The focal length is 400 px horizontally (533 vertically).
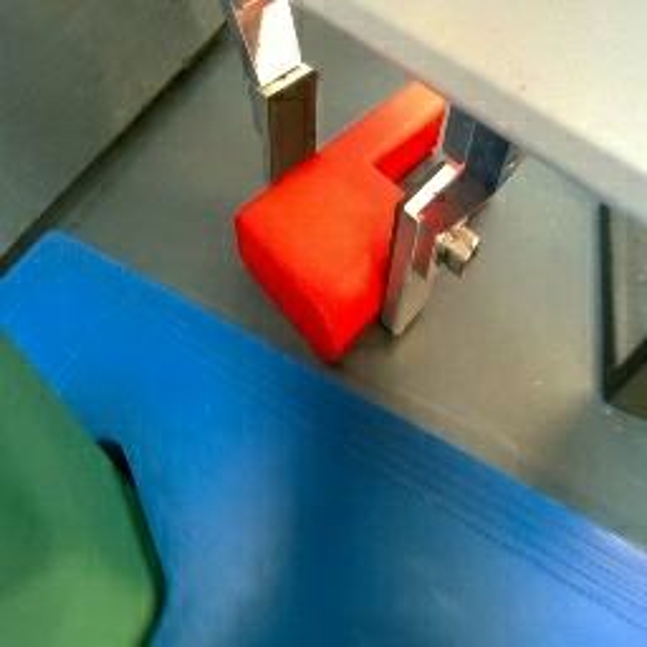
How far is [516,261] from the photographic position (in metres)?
0.157

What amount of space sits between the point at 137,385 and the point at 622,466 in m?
0.138

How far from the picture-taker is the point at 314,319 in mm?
128

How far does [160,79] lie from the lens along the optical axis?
0.192 m

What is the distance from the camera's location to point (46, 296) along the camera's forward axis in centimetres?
8.2

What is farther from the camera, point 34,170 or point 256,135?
point 256,135

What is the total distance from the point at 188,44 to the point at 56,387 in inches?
7.04

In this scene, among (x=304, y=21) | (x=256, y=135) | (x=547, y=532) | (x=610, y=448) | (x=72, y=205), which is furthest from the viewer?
(x=304, y=21)

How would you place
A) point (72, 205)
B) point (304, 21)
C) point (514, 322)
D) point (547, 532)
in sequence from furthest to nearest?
point (304, 21) → point (72, 205) → point (514, 322) → point (547, 532)

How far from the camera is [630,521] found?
0.370ft

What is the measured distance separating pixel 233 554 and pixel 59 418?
0.029 metres

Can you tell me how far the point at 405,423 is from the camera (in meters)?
0.071

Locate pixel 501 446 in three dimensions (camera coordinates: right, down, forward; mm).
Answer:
(58, 28, 122)

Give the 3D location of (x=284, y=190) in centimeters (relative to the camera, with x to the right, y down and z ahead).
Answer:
(-1.2, -3.9, 15.2)

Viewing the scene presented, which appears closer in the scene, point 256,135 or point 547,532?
point 547,532

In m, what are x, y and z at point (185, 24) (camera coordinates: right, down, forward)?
(-0.068, -0.119, 0.205)

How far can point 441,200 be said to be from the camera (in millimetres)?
115

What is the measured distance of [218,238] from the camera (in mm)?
159

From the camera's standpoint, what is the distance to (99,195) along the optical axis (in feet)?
0.553

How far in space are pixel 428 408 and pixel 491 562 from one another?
0.068m

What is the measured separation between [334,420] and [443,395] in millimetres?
71

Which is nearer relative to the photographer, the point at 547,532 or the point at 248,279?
the point at 547,532

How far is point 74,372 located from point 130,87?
0.145 meters
